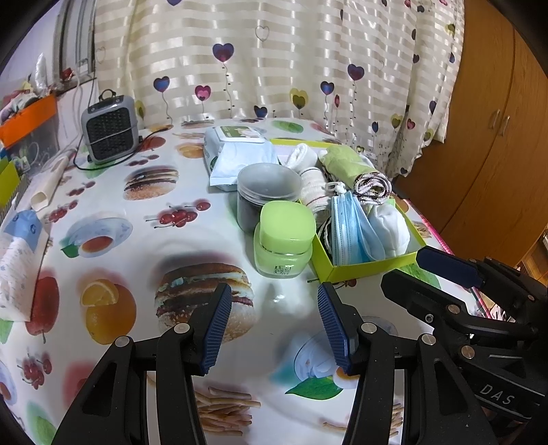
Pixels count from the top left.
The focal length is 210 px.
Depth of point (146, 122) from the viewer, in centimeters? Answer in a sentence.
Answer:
Point (146, 122) is at a depth of 47.0 cm.
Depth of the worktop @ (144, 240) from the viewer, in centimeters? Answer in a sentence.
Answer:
The worktop @ (144, 240) is at a depth of 21.2 cm.
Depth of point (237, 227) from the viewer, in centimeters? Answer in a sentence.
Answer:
Point (237, 227) is at a depth of 24.5 cm.
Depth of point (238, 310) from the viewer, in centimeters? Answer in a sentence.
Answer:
Point (238, 310) is at a depth of 17.6 cm.
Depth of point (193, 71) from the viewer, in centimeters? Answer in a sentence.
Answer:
Point (193, 71) is at a depth of 42.3 cm.
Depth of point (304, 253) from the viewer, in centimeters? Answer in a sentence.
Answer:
Point (304, 253) is at a depth of 17.8 cm.
